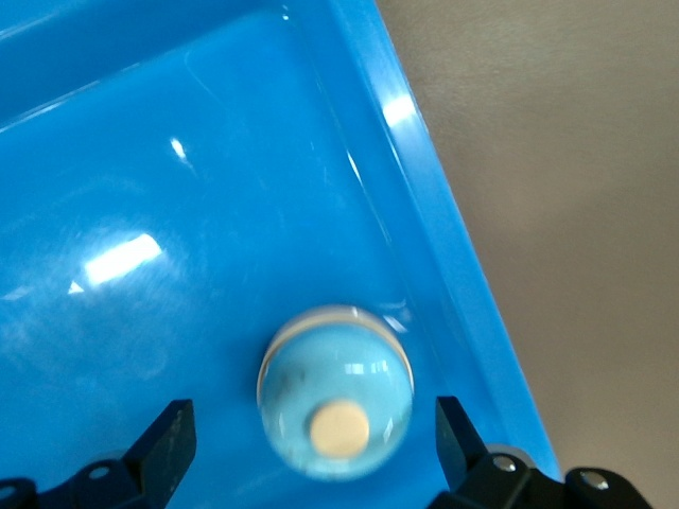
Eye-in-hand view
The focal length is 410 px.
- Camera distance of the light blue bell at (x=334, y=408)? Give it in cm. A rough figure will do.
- approx. 14 cm
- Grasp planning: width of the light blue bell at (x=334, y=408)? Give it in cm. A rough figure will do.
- approx. 6 cm
